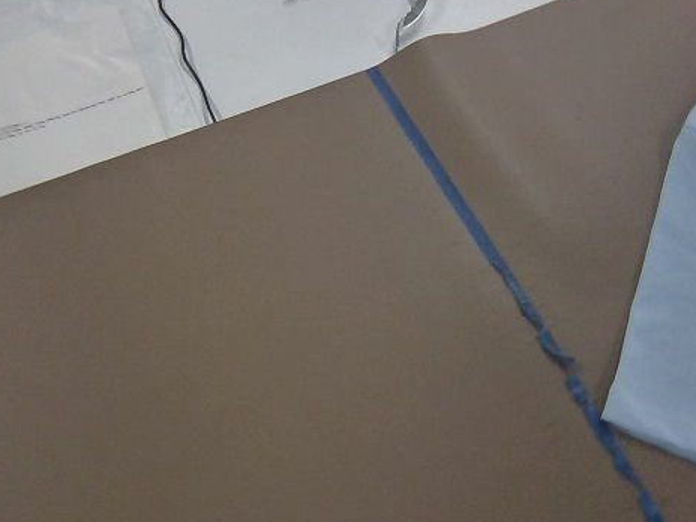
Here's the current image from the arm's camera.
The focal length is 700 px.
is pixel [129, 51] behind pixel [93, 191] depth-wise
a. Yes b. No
a
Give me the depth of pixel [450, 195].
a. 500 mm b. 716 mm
a
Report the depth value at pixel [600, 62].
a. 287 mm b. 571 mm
b
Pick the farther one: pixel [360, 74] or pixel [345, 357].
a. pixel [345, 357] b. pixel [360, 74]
b
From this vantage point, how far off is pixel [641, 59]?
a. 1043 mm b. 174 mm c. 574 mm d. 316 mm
c
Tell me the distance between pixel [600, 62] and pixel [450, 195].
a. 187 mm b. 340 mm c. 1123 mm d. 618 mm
a
